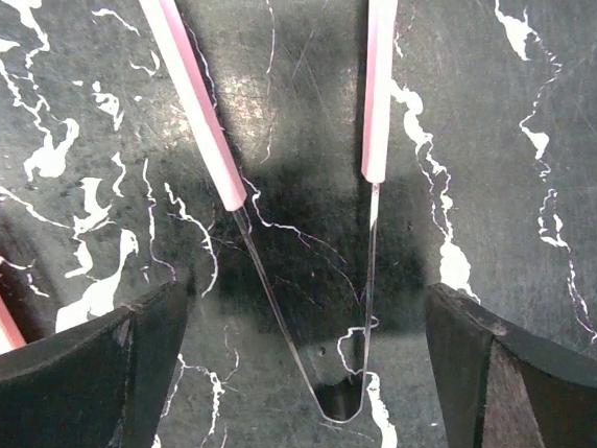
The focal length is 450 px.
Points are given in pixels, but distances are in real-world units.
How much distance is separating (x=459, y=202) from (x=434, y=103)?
0.033 meters

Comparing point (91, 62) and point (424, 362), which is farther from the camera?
point (424, 362)

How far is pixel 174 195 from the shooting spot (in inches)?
5.85

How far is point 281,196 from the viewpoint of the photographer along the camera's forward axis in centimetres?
14.8

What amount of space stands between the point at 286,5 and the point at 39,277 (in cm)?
11.9

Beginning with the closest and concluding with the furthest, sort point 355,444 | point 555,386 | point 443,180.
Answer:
point 555,386 < point 443,180 < point 355,444

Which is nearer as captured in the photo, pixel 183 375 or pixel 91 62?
pixel 91 62

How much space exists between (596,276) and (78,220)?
0.180m

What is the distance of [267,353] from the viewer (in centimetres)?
16.4

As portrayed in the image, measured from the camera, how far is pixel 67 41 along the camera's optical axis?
137 mm

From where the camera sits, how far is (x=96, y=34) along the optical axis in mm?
136

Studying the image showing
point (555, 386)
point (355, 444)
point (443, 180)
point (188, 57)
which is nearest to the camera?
point (555, 386)

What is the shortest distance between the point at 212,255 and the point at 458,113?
0.092m

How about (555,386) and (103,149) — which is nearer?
(555,386)

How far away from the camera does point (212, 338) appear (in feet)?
0.532

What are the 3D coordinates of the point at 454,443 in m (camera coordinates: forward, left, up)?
(0.114, -0.041, -0.057)

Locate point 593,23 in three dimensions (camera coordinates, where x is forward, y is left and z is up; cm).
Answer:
(13.4, -9.0, 6.1)

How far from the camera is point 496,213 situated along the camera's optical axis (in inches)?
5.88

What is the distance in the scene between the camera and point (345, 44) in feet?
0.446

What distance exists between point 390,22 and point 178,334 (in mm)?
112

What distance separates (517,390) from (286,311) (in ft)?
0.306

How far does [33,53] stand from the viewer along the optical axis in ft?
0.451

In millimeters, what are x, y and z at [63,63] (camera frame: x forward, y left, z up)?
(138, 69, 47)
